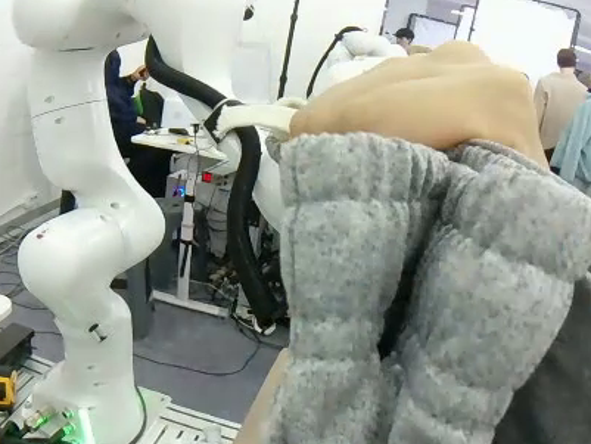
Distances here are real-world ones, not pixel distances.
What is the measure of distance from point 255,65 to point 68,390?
1.896 metres

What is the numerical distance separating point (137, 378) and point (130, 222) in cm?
154.6

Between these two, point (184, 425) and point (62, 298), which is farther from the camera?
point (184, 425)

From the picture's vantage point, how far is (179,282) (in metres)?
2.566

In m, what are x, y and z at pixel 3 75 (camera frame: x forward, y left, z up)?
(2.841, 1.768, 0.917)

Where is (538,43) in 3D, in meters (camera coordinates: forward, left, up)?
(3.916, -1.946, 1.510)

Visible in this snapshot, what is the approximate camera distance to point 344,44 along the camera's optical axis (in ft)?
7.144

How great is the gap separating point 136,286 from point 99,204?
1553 mm

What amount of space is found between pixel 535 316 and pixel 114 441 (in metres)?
0.846

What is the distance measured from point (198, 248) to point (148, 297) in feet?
1.538

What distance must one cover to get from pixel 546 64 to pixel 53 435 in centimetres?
428.8

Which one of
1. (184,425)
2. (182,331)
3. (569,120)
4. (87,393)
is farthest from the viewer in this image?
(569,120)

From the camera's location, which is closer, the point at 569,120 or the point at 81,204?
the point at 81,204

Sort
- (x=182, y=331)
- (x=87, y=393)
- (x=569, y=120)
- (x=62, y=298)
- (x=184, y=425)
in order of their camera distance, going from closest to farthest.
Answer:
(x=62, y=298) → (x=87, y=393) → (x=184, y=425) → (x=182, y=331) → (x=569, y=120)

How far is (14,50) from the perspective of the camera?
285.5cm

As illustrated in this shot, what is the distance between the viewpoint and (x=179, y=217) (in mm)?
2560

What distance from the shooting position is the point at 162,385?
6.819ft

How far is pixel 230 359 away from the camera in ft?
7.653

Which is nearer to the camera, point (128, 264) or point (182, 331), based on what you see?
point (128, 264)

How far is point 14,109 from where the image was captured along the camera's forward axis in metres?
3.029

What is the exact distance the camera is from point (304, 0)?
3.758 metres

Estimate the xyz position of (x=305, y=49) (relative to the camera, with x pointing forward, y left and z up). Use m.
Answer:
(3.872, -0.062, 1.291)

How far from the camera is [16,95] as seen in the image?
9.927 ft
